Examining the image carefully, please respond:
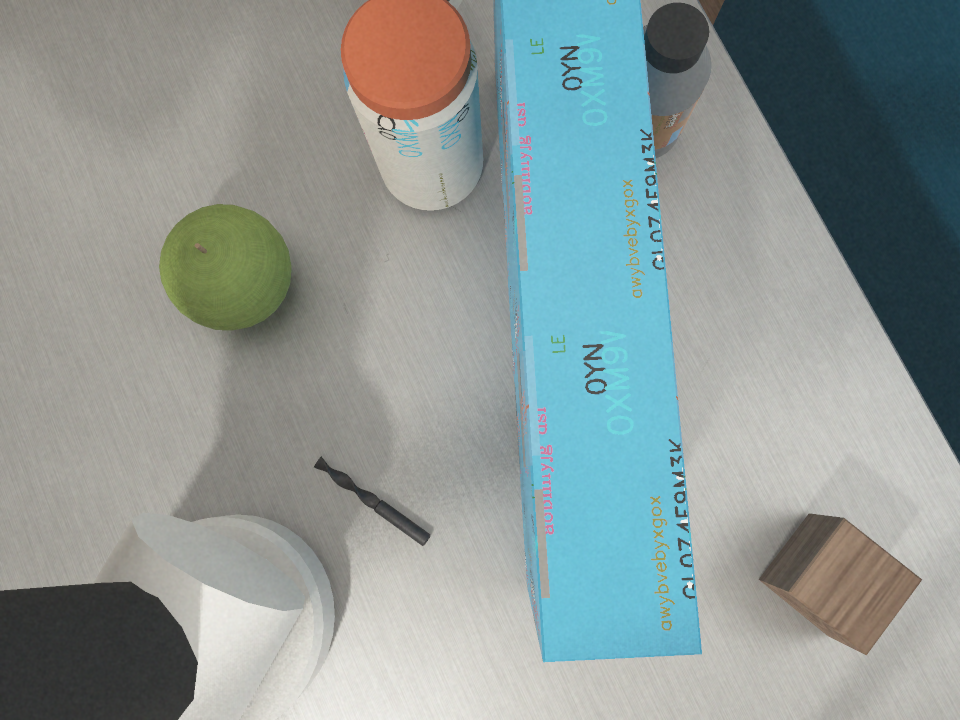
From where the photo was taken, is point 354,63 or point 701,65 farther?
point 701,65

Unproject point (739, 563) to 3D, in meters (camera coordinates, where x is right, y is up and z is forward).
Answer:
(0.146, -0.114, 0.428)

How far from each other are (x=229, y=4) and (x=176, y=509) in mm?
318

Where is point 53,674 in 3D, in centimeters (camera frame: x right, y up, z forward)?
(-13.0, -9.6, 23.3)

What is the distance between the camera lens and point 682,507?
0.847ft

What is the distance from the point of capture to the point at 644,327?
0.268 m

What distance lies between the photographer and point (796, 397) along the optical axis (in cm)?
44.1

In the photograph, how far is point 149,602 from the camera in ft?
0.977

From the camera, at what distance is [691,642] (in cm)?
25.2

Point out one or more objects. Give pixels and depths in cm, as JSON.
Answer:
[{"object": "jar", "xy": [416, 98], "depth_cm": 33.5}]

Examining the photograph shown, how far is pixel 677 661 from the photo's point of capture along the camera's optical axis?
0.422 metres

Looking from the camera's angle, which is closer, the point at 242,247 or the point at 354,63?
the point at 354,63

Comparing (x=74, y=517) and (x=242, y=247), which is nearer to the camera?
(x=242, y=247)

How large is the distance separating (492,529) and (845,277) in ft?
0.835

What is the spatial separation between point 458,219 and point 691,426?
0.184m

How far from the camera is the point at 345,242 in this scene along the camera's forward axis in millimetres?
463

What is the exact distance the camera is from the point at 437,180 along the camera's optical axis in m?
0.414

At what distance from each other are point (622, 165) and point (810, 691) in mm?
316
